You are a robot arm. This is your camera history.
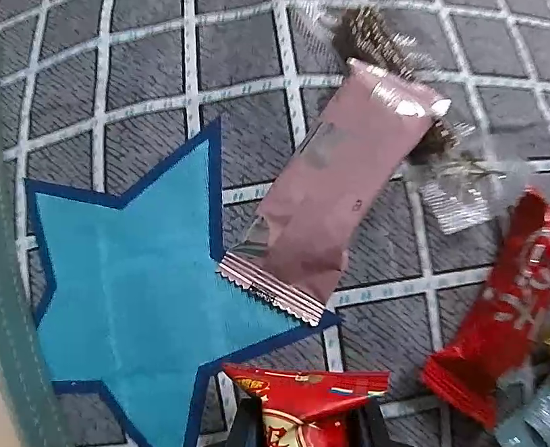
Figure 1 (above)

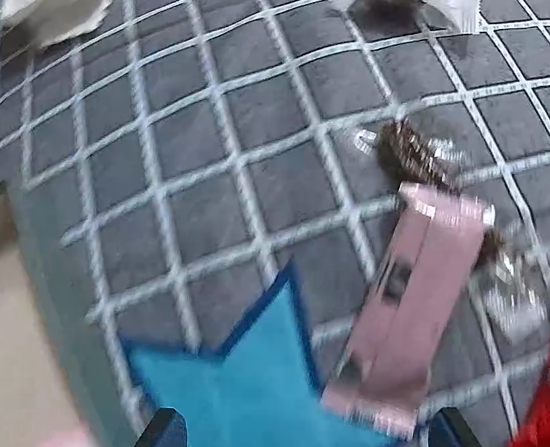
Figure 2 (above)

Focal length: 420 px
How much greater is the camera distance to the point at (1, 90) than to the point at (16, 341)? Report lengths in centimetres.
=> The point at (1, 90) is farther by 6.4cm.
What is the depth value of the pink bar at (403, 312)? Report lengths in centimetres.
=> About 15.0cm from the camera.
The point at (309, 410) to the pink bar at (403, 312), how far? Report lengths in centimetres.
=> About 5.2cm, straight-line.
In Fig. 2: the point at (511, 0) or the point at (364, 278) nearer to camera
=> The point at (364, 278), by the look of it.
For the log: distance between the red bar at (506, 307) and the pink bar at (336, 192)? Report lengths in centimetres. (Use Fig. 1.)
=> I'd say 7.3cm.
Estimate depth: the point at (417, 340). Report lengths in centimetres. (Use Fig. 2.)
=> I'd say 14.6cm.
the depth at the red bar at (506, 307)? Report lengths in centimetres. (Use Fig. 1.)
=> Roughly 12.8cm from the viewpoint.
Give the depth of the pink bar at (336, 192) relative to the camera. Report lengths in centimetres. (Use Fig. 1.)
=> Somewhere near 14.4cm.
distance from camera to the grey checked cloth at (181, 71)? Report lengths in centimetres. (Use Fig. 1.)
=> Looks like 16.4cm.
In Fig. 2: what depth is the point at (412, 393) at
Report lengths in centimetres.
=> It's roughly 14.0cm from the lens.
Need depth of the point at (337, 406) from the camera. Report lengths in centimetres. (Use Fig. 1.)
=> I'd estimate 9.8cm.
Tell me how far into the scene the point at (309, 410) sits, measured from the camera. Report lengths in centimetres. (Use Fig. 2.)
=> 14.4cm.
